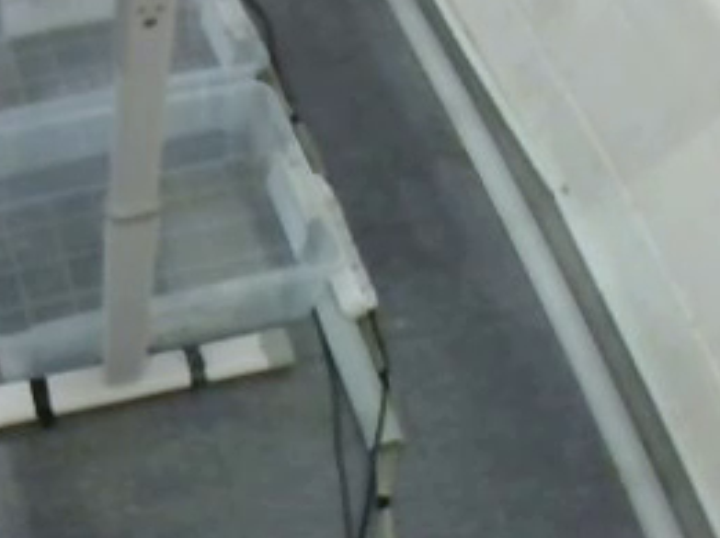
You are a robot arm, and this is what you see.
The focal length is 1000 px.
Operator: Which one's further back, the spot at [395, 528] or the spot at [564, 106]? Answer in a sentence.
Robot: The spot at [564, 106] is deeper.
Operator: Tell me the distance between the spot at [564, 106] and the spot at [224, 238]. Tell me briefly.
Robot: Straight line: 0.59 metres.
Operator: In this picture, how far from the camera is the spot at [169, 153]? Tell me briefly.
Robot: Roughly 1.63 metres.
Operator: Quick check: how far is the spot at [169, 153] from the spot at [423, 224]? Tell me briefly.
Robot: Around 0.43 metres, point to point.
